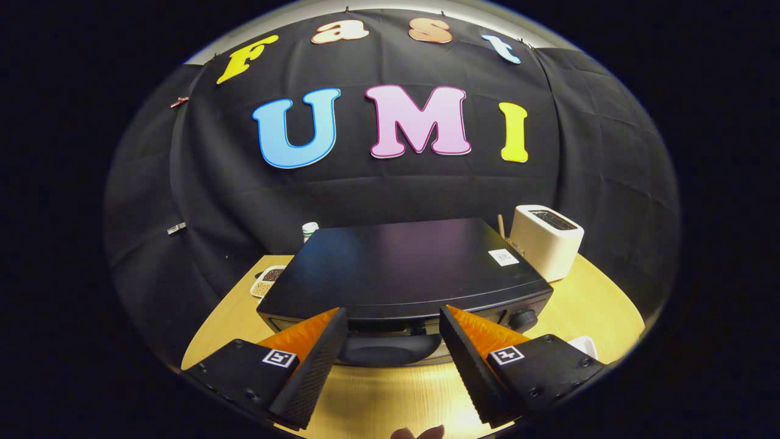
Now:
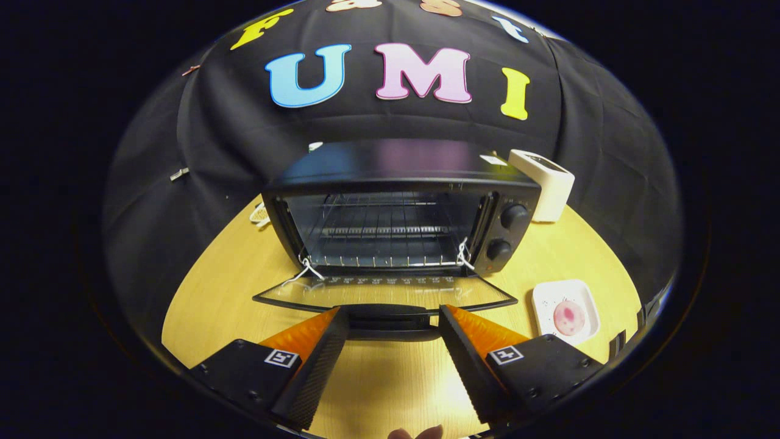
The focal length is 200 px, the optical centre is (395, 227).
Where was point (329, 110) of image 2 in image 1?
[323, 173]
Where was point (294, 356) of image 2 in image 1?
on the gripper
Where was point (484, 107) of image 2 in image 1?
[484, 154]
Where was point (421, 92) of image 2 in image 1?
[419, 147]
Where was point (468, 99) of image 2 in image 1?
[467, 149]
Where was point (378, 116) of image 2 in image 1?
[374, 179]
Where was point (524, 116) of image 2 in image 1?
[524, 157]
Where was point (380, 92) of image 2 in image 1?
[375, 150]
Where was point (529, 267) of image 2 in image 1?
hidden
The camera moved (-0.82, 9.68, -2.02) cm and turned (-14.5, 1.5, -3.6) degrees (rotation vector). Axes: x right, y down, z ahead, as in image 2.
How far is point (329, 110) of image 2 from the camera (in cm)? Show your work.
In image 1: (323, 173)
Lens distortion: too large to triangulate
Depth by eye ≈ 56.0 cm
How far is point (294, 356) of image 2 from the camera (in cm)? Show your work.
In image 1: it moves with the camera, so can't triangulate
Depth by eye ≈ 6.3 cm
